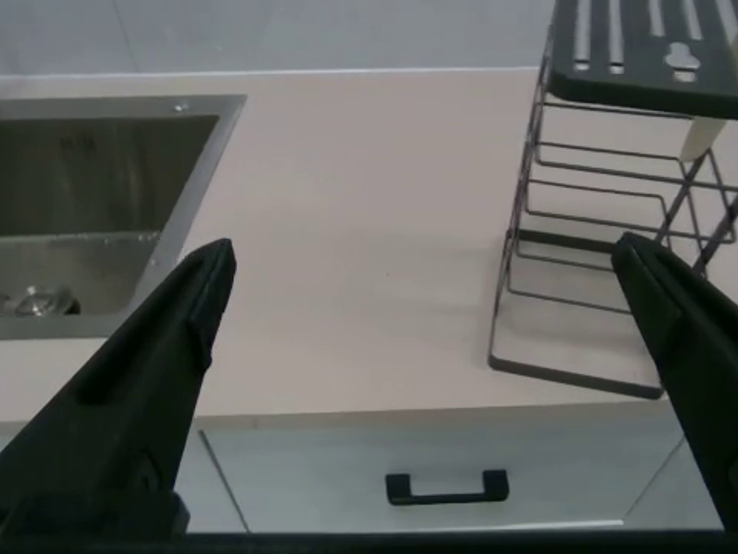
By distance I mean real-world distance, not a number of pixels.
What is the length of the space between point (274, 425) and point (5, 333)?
22.3cm

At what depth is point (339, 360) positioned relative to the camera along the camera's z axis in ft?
1.12

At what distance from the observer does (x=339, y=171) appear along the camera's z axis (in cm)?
52.4

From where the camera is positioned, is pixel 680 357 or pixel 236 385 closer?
pixel 680 357

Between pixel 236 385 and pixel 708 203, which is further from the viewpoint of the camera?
pixel 708 203

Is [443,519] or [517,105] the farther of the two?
[517,105]

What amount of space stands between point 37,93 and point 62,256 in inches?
9.20

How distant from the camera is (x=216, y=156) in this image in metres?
0.56

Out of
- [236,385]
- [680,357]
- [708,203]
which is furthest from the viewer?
[708,203]

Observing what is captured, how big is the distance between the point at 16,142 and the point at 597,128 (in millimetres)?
731

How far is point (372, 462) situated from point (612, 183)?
349 millimetres

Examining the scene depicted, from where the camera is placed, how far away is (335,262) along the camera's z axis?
417mm

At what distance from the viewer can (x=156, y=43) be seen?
731mm

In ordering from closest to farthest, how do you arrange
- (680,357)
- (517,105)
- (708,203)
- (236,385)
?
(680,357) → (236,385) → (708,203) → (517,105)

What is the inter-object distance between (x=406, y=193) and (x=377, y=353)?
0.20m

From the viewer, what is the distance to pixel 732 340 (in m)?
0.09

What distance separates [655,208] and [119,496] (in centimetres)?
49.6

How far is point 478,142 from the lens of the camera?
556mm

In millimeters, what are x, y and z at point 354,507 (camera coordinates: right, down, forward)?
(-14, 204, 440)

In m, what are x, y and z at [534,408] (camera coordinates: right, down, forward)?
(0.104, 0.083, 0.310)

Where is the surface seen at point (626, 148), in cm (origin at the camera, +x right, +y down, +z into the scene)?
(27.9, -14.0, 53.2)

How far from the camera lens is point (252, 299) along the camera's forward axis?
0.39 meters

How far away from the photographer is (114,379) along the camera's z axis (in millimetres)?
85
